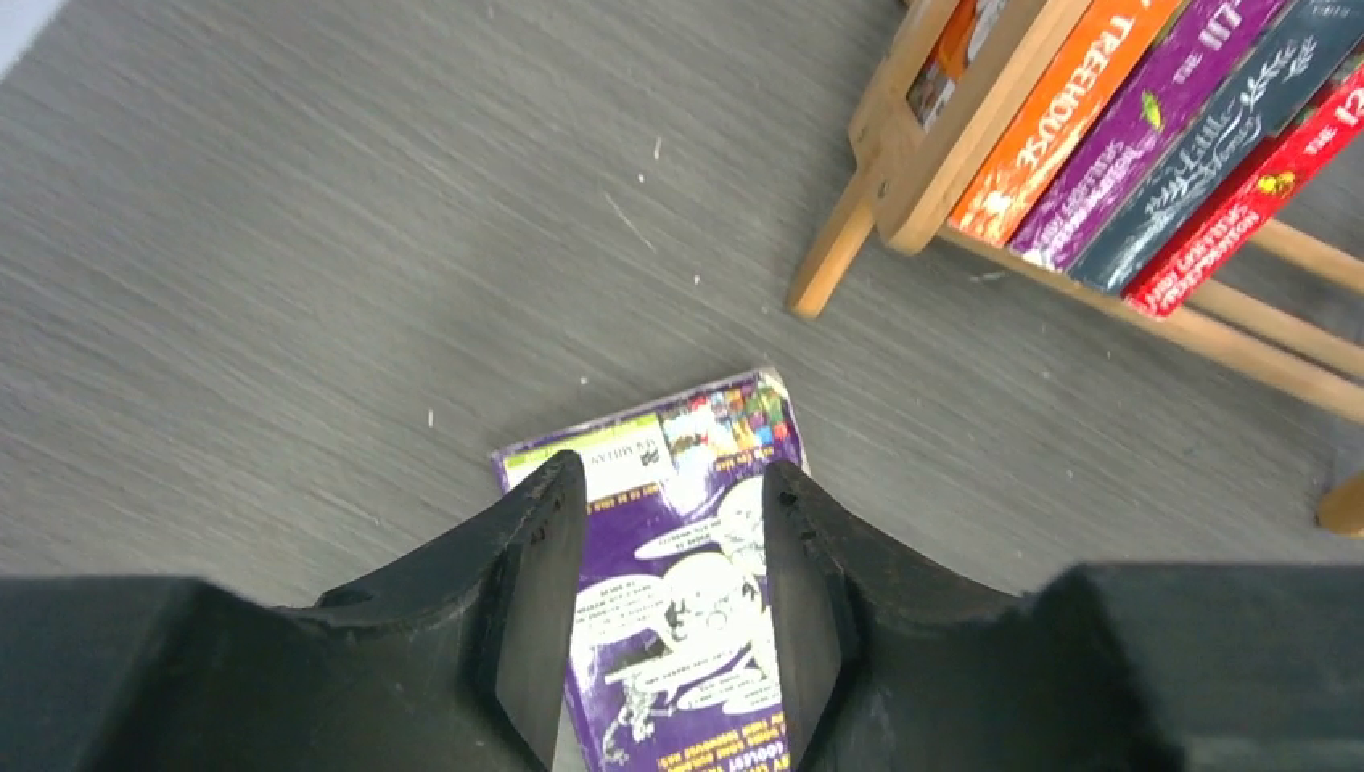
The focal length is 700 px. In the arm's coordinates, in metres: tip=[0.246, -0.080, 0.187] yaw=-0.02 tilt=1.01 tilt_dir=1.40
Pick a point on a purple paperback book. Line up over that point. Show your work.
Purple paperback book: pixel (674, 687)
Where the gripper would land: (583, 474)
Error right in the image ≈ 0.038 m
Error up in the image ≈ -0.090 m
Image right, in the arm's axes = (cos(yaw), sin(yaw)) = (cos(-0.02), sin(-0.02)) = (1.000, -0.020)
Image up, in the arm's axes = (-sin(yaw), cos(yaw)) = (0.020, 1.000)
Move = error right · image right + error up · image up = 0.038 · (1.000, -0.020) + (-0.090) · (0.020, 1.000) = (0.036, -0.091) m
Goal = tip + move = (0.246, -0.080) + (0.036, -0.091) = (0.282, -0.171) m
Distance to move = √(0.036² + (-0.091)²) = 0.098 m
Lined up before moving (within 0.02 m)? 0.098 ≥ 0.02, so no
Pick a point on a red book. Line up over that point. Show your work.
Red book: pixel (1300, 151)
Where the gripper would land: (583, 474)
Error right in the image ≈ 0.200 m
Error up in the image ≈ 0.098 m
Image right, in the arm's axes = (cos(yaw), sin(yaw)) = (cos(-0.02), sin(-0.02)) = (1.000, -0.020)
Image up, in the arm's axes = (-sin(yaw), cos(yaw)) = (0.020, 1.000)
Move = error right · image right + error up · image up = 0.200 · (1.000, -0.020) + 0.098 · (0.020, 1.000) = (0.202, 0.094) m
Goal = tip + move = (0.246, -0.080) + (0.202, 0.094) = (0.448, 0.014) m
Distance to move = √(0.202² + 0.094²) = 0.223 m
Lined up before moving (within 0.02 m)? 0.223 ≥ 0.02, so no
